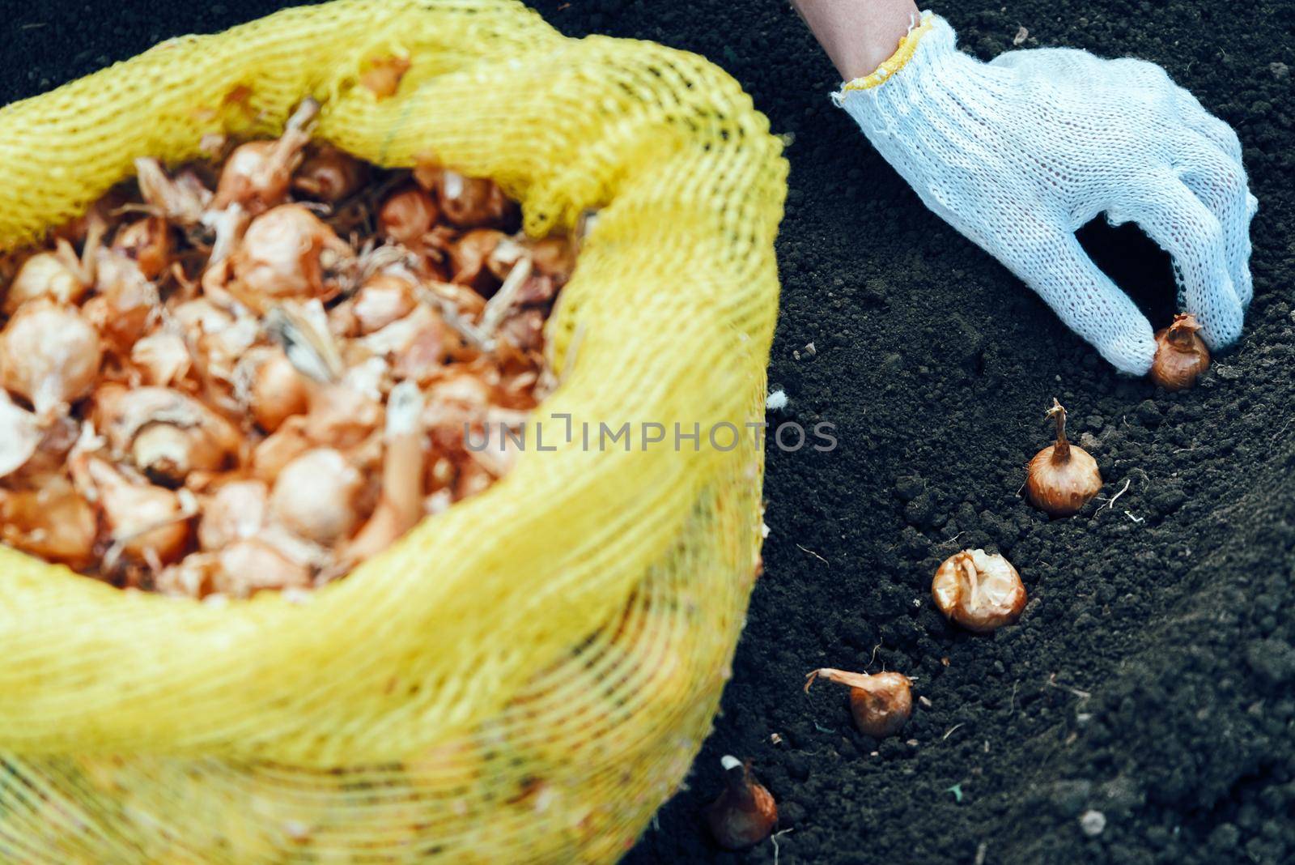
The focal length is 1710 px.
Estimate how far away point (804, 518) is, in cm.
71.5
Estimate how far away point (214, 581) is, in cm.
56.0
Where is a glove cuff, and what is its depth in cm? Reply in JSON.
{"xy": [906, 52], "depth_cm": 73.6}
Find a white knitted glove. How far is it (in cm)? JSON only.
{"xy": [1067, 172], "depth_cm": 73.0}
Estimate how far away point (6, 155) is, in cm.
61.4
